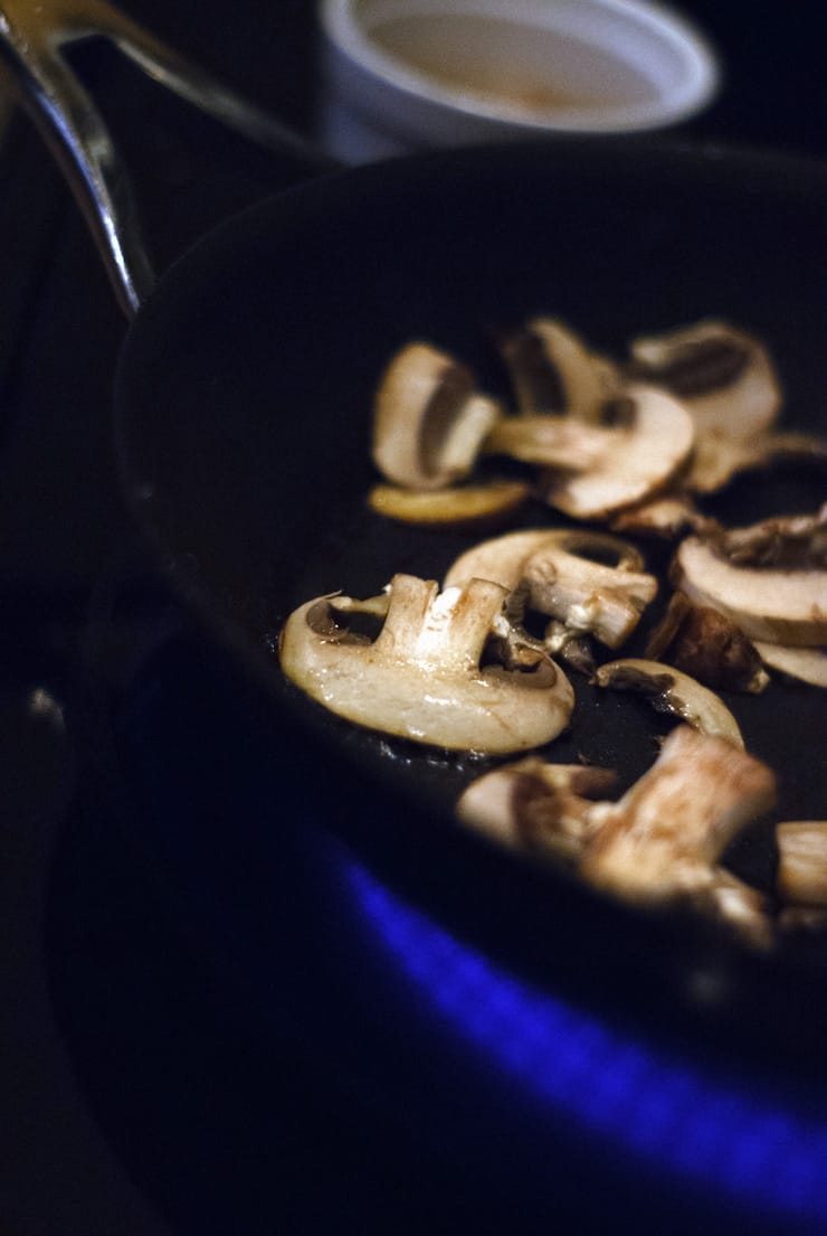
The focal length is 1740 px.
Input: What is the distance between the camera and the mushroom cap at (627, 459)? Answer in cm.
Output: approx. 30.9 cm
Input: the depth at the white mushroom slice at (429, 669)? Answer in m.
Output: approx. 0.260 m
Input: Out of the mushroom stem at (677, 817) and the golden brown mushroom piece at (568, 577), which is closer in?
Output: the mushroom stem
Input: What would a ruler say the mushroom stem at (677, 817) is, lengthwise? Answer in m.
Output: approx. 0.027 m
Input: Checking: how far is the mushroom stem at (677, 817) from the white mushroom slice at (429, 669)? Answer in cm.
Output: approx. 4.6 cm
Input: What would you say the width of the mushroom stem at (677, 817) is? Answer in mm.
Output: approx. 15 mm
